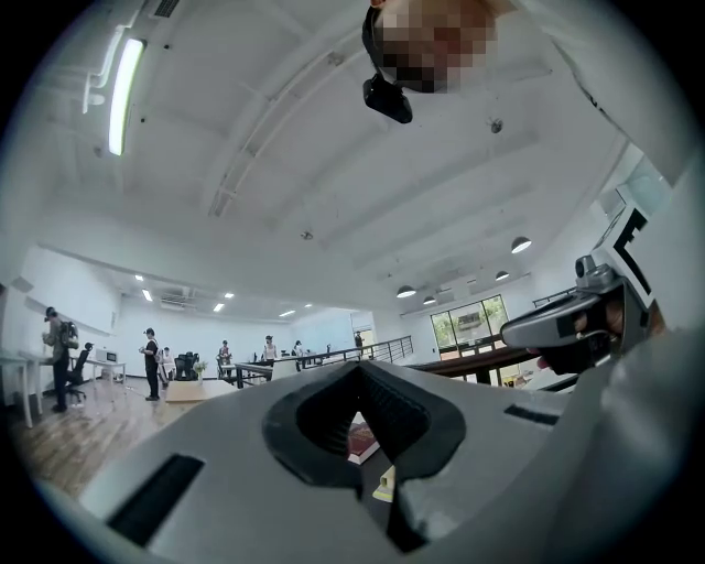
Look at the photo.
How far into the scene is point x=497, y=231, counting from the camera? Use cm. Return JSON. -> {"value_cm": 399.2}
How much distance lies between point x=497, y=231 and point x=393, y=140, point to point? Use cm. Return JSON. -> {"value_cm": 427.4}
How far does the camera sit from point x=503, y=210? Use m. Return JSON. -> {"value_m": 3.382}
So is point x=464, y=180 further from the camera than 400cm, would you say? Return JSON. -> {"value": false}
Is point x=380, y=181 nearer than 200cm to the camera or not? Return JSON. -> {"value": false}
